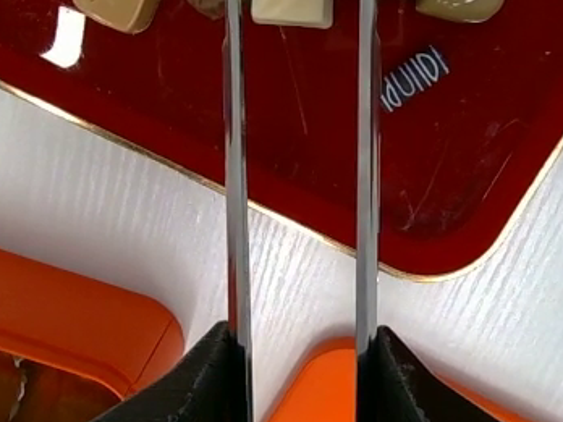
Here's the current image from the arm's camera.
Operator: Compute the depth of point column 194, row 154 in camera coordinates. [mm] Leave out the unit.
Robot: 231
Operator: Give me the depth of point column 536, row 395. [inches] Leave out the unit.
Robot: 10.1
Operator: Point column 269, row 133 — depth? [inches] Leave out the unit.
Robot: 9.3
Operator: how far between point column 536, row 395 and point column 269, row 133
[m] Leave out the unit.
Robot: 0.156
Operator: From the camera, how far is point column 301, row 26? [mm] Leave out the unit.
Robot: 223
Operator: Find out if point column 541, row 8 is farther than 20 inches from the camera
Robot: No
